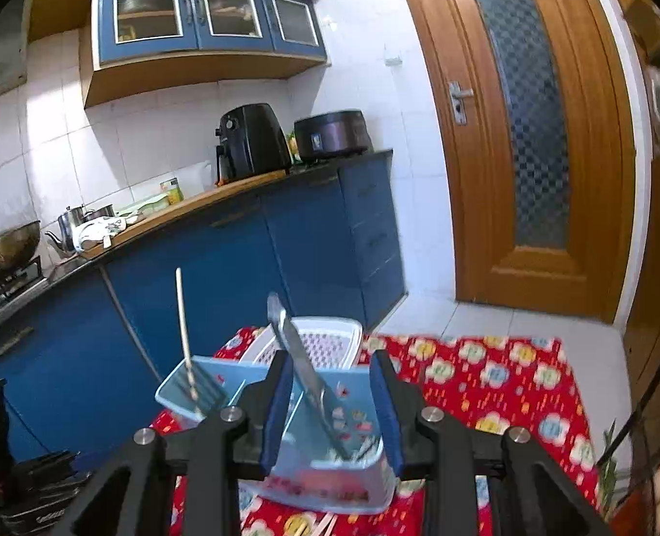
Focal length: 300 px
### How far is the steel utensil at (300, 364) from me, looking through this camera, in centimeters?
roughly 21.2 cm

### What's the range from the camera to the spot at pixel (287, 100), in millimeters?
roughly 1481 mm

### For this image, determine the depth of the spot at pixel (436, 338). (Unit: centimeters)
roughly 42.0 cm

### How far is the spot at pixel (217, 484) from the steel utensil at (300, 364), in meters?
roughly 0.165 m

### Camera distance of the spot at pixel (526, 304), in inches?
roughly 46.6 in

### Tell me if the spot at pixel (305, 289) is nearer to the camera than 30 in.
no

